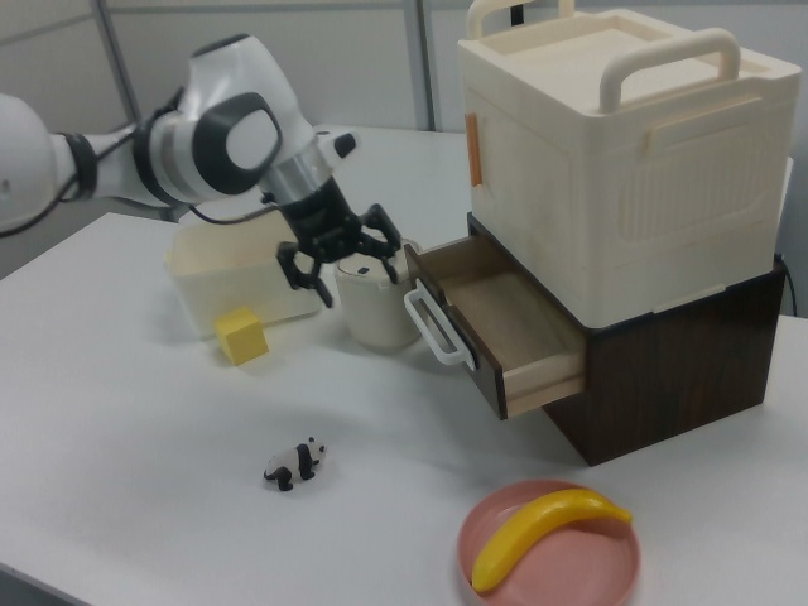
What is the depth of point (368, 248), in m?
0.922
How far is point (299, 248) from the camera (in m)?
0.927
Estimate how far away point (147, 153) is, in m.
0.760
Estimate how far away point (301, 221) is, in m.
0.875
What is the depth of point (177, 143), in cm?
73.4
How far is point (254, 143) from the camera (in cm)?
75.3
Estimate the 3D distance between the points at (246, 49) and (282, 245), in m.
0.252
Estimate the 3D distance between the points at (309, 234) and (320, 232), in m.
0.012
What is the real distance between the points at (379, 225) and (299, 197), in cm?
10.3
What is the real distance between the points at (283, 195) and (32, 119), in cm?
30.7
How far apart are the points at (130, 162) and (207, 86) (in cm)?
11.2
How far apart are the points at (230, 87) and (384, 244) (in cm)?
27.8
